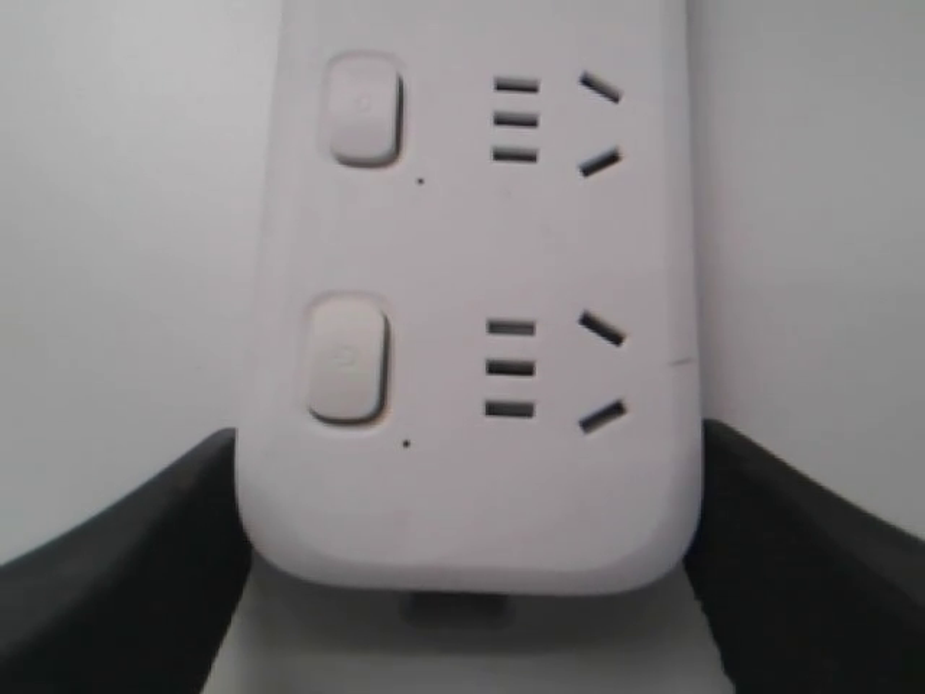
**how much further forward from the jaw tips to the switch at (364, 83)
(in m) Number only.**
0.021

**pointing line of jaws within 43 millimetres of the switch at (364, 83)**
no

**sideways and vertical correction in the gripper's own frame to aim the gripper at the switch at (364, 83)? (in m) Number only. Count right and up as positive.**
[-0.017, 0.066]

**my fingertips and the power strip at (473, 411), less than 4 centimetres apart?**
yes

